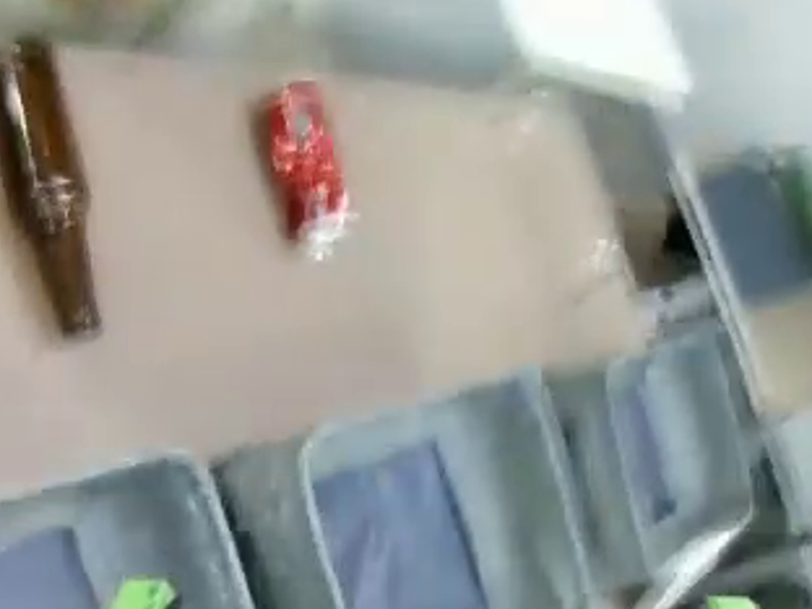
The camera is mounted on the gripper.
The red can — how wide is it in reality?
Answer:
5.3 cm.
Actual length of the red can, please.
Answer:
14.3 cm.
